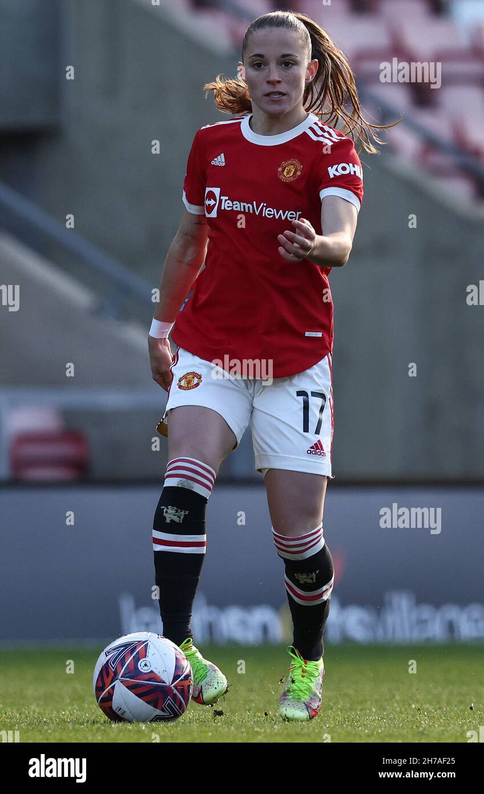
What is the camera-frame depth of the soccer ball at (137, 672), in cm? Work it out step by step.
Edge pixels: (92, 677), (192, 677)
Physical size across the view ≈ 26.5 cm
Size in pixels = 192 - 92 = 100 px
Focal length ≈ 1180 px
Depth = focal length × physical size / size in pixels = 1180 × 26.5 / 100 = 312.7 cm
